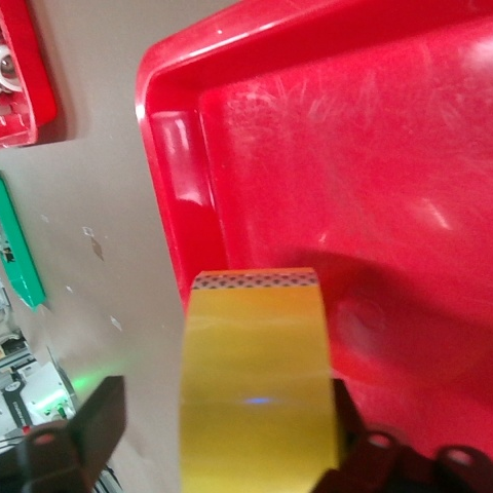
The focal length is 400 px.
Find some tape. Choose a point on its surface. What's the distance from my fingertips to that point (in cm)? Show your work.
Where the fingertips would meet: at (228, 392), depth ≈ 16.4 cm
Tape: at (257, 381), depth ≈ 13.5 cm
Ahead = object depth − fingertip depth = 13.5 − 16.4 = -2.9 cm
Right of the fingertips ≈ 1.2 cm
Down from the fingertips ≈ -1.4 cm
Straight-line distance = √(ahead² + right² + down²) = √((-2.9)² + 1.2² + (-1.4)²) = 3.4 cm
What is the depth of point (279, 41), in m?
0.149
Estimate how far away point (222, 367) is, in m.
0.139
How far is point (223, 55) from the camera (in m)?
0.171
